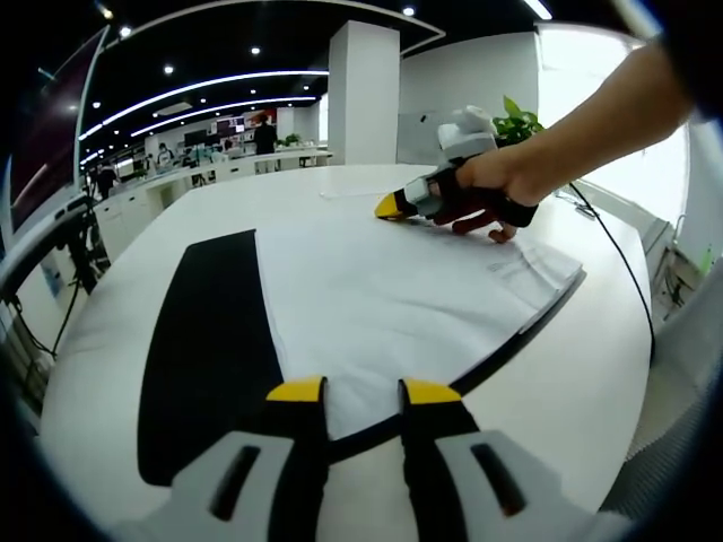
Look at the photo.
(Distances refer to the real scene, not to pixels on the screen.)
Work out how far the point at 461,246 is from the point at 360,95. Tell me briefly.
roughly 2.88 metres
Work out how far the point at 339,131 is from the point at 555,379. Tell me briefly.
roughly 3.04 metres
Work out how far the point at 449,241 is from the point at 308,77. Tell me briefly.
roughly 6.62 metres
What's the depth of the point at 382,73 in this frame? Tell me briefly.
Looks like 2.19 metres.
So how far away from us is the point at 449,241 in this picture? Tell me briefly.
I'd estimate 0.27 metres.
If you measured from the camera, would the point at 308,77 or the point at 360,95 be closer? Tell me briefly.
The nearer one is the point at 360,95.
